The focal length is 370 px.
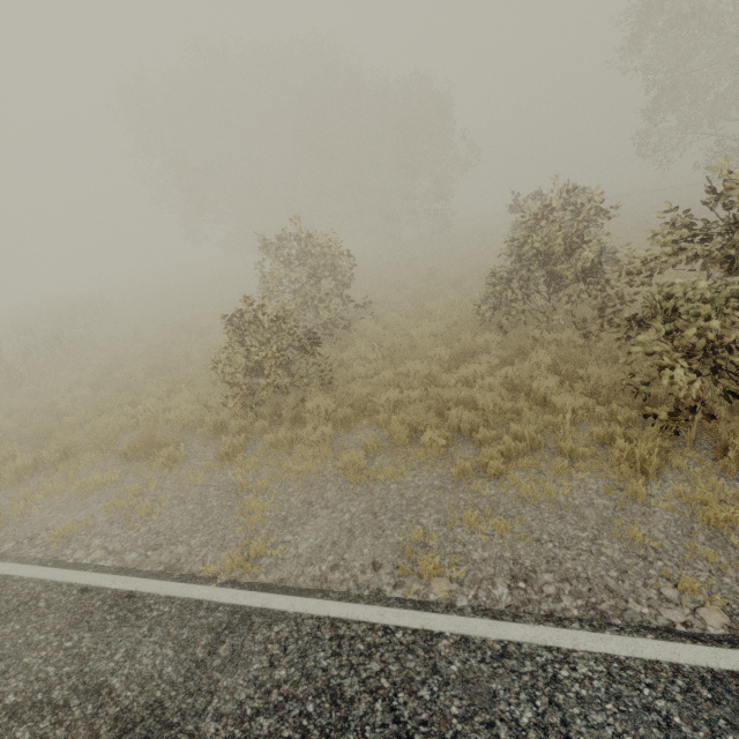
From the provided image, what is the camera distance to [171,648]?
358cm

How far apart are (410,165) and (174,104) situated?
20678mm

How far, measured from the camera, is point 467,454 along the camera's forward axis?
5.79 m

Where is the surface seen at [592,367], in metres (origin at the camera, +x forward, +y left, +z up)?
(6.82, -4.12, 0.03)

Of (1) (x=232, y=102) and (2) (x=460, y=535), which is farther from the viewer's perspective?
(1) (x=232, y=102)

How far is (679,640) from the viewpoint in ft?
9.89

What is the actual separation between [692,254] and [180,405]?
9771mm

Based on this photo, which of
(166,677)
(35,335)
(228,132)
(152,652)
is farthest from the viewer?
(228,132)

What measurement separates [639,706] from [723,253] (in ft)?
17.7

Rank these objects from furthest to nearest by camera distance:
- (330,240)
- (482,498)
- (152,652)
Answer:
(330,240)
(482,498)
(152,652)

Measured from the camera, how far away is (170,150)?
29.6 m

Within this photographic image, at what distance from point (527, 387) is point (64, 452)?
9.62 metres

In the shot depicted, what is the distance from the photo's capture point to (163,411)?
9.34 m

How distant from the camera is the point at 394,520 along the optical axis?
4828mm

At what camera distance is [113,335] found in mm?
17922

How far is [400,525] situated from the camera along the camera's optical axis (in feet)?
15.5

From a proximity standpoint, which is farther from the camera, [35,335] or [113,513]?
[35,335]

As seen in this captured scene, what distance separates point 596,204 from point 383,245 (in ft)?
89.4

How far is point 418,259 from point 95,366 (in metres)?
17.9

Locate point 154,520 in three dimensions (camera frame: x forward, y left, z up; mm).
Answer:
(5605, 3267, -2286)

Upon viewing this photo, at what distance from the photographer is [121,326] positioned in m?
18.7

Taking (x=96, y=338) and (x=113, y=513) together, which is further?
(x=96, y=338)
